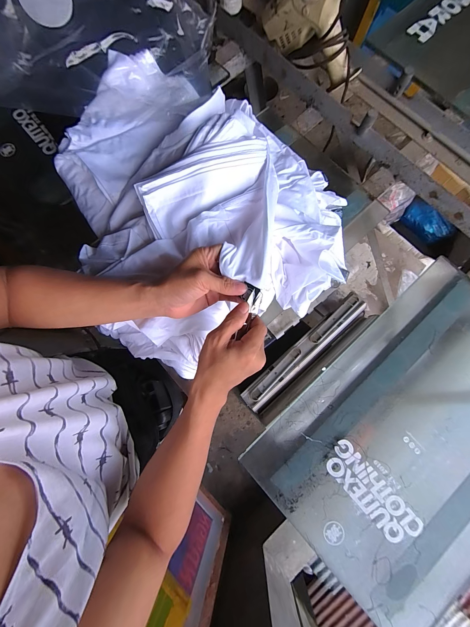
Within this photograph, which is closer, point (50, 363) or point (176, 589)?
point (50, 363)

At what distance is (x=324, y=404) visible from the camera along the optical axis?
0.471 m

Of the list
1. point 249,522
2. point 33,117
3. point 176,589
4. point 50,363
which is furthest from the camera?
point 249,522

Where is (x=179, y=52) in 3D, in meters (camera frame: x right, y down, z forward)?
(-0.117, -0.545, 0.507)

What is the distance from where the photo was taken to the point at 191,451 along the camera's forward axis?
31.4 centimetres

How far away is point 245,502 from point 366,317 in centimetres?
107.8

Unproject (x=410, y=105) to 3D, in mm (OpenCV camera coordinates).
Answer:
(431, -512, 596)

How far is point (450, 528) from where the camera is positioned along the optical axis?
0.428 meters

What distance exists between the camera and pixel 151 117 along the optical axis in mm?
495

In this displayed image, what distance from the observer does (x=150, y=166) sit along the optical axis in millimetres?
458

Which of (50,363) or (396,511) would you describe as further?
(396,511)

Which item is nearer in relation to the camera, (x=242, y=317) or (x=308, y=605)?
(x=242, y=317)

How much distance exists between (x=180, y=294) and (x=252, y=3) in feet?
3.259

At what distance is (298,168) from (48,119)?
2.011ft

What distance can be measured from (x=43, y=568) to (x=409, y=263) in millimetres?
1429

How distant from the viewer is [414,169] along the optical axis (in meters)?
0.545

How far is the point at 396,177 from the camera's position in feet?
1.921

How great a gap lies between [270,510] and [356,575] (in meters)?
0.827

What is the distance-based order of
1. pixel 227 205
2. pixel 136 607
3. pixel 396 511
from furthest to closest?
pixel 396 511, pixel 227 205, pixel 136 607

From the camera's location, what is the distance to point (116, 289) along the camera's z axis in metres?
0.318

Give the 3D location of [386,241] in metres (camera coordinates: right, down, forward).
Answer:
(0.741, -0.352, 1.187)

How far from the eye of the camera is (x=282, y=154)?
0.531 meters

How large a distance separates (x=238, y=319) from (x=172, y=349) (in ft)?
0.578
